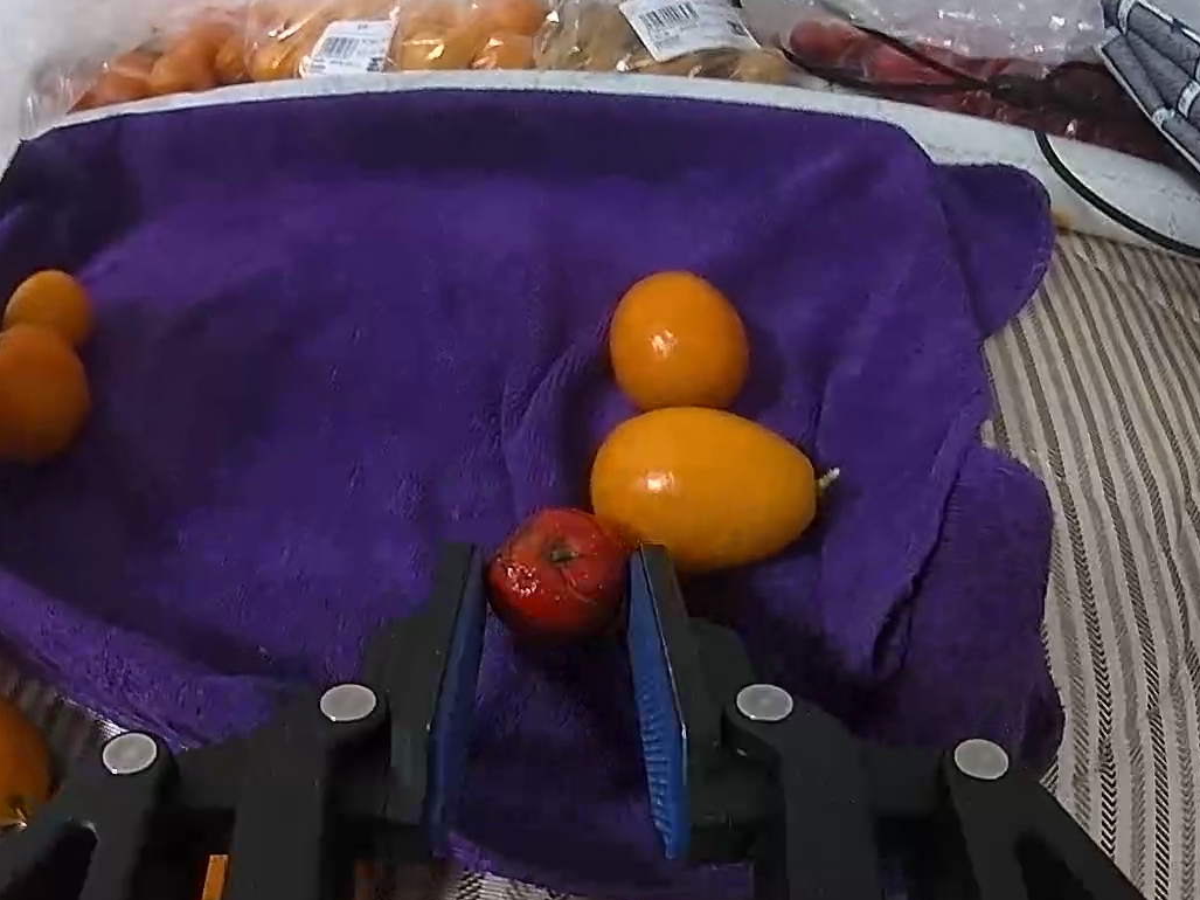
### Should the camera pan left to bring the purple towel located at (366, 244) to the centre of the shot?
Yes

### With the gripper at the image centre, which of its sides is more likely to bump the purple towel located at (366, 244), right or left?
Left

